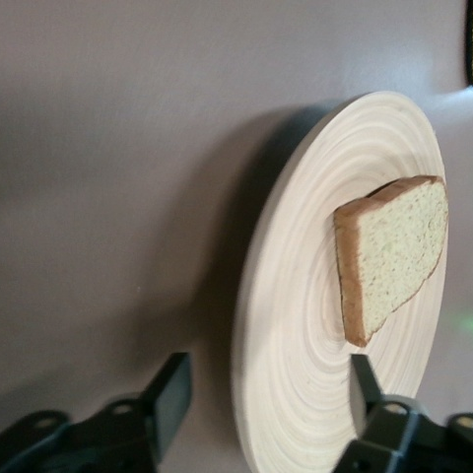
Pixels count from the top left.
**Question:** How far would the fingers have to move in a straight line to touch the plate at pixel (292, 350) in centimeters? Just the number.
**Answer:** 8.6

